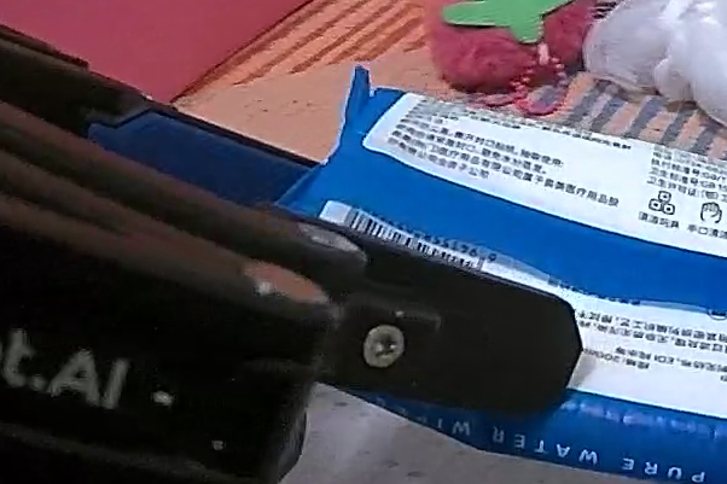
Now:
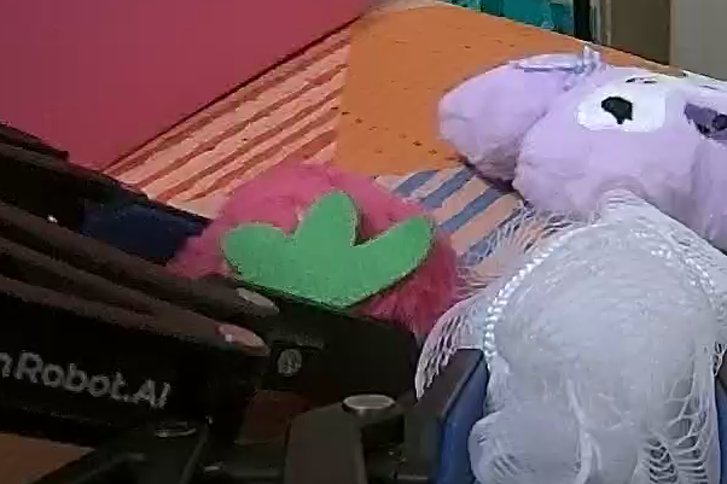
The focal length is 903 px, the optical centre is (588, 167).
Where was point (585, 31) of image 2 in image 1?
out of view
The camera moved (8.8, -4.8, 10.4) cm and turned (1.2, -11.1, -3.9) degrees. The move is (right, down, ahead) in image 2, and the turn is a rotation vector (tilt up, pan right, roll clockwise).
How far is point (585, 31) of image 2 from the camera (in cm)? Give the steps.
Same point in image 1: out of view, so can't triangulate
Depth by eye ≈ 93.2 cm
